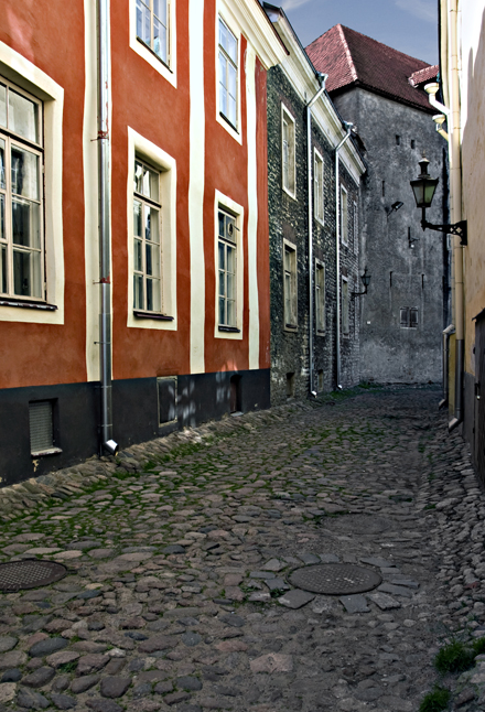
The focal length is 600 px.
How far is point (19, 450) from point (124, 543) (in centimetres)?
161

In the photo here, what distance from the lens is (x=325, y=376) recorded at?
18565 millimetres

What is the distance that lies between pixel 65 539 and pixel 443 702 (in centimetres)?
285

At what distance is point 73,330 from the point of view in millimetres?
6156

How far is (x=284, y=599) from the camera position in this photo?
3.31m

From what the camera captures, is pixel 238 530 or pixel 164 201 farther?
pixel 164 201

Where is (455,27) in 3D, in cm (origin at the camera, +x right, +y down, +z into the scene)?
(317, -490, 946)

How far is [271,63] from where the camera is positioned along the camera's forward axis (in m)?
13.5

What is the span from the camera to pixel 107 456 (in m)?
6.53

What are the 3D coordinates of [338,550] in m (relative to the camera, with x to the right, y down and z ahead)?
(0.67, 1.36, 4.18)

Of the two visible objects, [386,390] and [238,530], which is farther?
[386,390]

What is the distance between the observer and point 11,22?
5.39 m

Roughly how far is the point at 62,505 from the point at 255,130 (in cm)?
950

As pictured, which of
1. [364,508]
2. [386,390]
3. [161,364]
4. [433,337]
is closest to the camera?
[364,508]

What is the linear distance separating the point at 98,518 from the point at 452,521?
280cm

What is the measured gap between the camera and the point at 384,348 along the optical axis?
2525 cm

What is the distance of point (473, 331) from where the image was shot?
6819 mm

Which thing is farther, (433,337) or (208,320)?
(433,337)

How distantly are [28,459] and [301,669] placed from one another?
356cm

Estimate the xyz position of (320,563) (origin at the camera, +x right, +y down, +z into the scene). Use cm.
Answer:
(50, 135, 389)

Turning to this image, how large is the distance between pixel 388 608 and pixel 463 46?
293 inches

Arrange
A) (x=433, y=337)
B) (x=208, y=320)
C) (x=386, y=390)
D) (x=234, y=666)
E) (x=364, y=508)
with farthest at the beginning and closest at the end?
(x=433, y=337) → (x=386, y=390) → (x=208, y=320) → (x=364, y=508) → (x=234, y=666)

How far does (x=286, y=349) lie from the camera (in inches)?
565
